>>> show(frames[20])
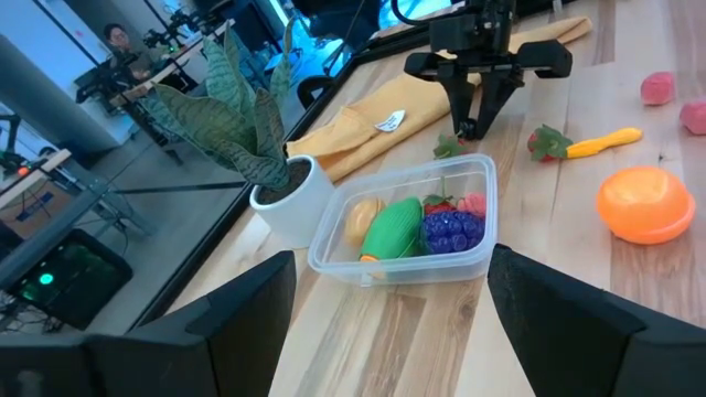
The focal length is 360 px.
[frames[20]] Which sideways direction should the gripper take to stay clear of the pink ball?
Left
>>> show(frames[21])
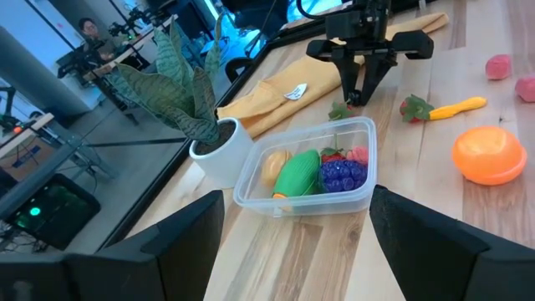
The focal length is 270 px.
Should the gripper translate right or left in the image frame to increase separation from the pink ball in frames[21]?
Left
